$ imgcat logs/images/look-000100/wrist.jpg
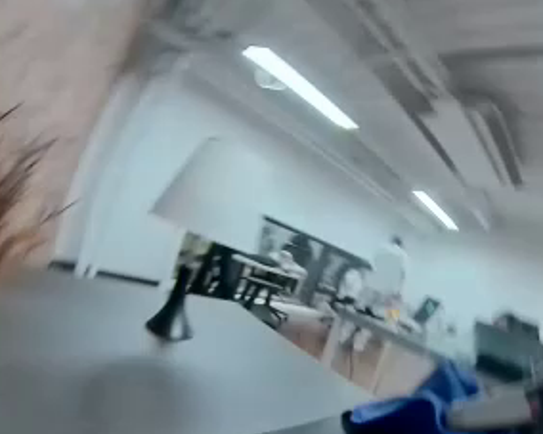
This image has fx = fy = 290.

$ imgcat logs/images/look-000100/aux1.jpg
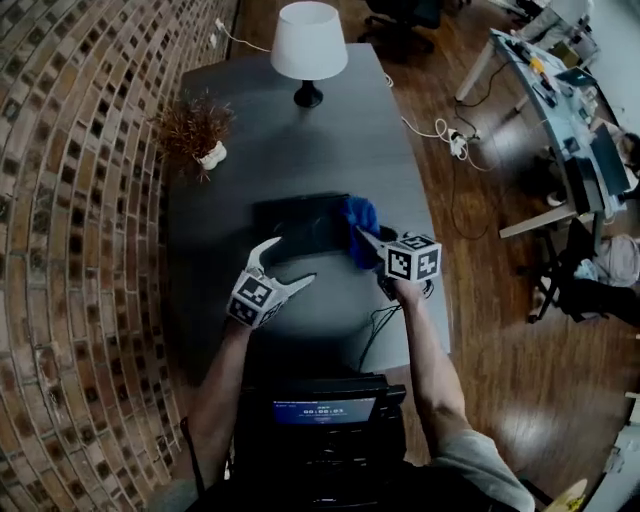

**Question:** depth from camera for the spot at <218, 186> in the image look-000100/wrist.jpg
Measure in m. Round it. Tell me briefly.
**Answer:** It's about 0.5 metres away.

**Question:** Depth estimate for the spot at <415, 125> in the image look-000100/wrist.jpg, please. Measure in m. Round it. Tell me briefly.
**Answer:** Estimated at 2.7 metres.

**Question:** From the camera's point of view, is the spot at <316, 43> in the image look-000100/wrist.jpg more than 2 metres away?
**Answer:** Yes

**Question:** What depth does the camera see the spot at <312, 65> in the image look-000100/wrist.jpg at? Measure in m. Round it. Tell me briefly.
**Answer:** 2.9 metres, roughly.

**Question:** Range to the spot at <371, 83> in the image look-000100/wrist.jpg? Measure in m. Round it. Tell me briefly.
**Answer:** The spot at <371, 83> in the image look-000100/wrist.jpg sits about 2.7 metres away.

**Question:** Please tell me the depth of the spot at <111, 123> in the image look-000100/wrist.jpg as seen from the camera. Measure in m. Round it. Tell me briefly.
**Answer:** Its depth is about 3.1 metres.

